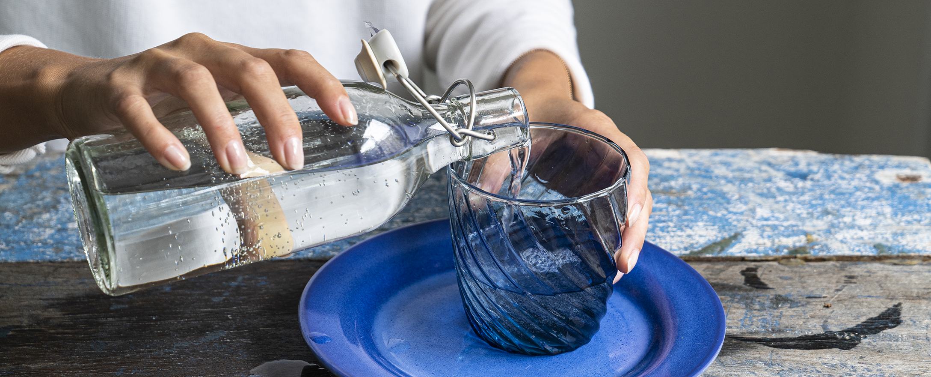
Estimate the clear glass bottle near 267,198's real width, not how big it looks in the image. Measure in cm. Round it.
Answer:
7 centimeters
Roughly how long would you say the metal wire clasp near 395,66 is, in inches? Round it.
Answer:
3 inches
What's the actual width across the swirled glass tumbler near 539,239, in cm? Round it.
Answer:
8 centimeters
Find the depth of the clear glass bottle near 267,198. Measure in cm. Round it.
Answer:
42 centimeters
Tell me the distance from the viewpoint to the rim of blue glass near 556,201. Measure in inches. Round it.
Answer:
17 inches
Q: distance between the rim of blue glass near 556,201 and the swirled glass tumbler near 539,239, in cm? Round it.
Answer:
3 centimeters
